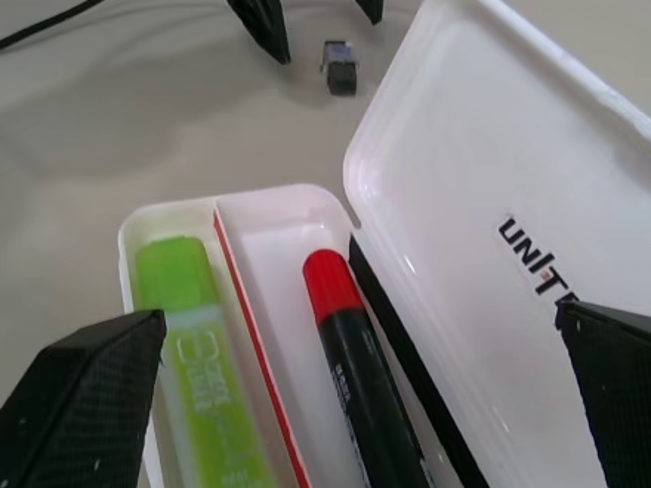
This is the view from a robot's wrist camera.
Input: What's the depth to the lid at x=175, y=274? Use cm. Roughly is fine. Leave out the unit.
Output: 21
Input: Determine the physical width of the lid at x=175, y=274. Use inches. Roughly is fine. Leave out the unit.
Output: 1
